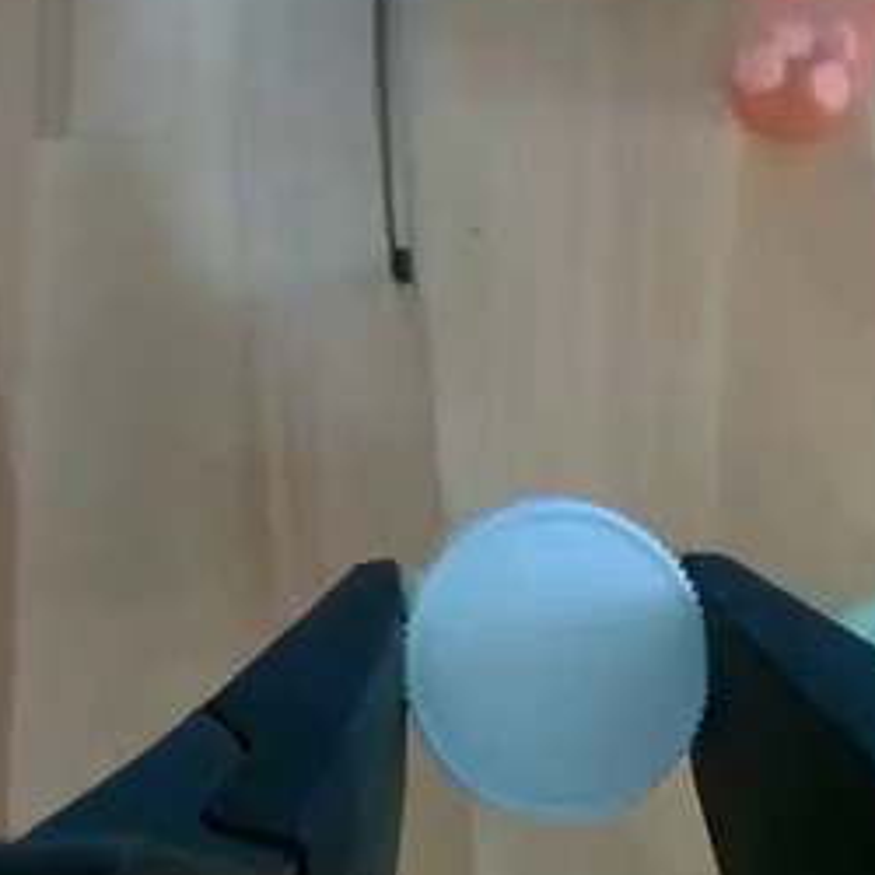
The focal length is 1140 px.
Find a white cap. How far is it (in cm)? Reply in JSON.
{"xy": [558, 677], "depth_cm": 9.6}
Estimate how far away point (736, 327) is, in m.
0.189
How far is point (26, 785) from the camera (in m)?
0.304
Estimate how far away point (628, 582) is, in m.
0.098
